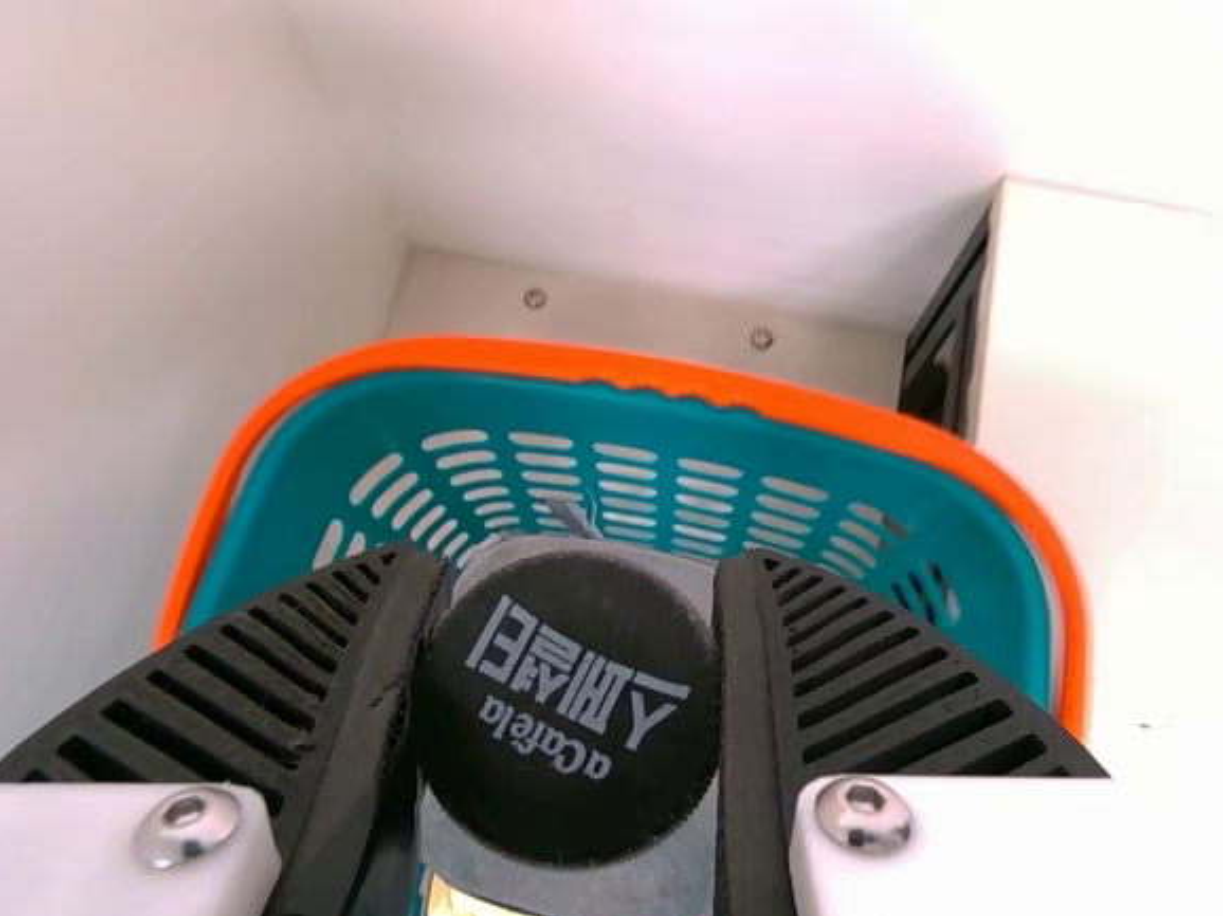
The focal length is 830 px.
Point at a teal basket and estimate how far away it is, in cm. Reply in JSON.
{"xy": [441, 460], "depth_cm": 34.2}
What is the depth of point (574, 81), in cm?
35.5
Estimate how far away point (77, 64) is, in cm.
26.7
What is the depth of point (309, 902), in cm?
6.7
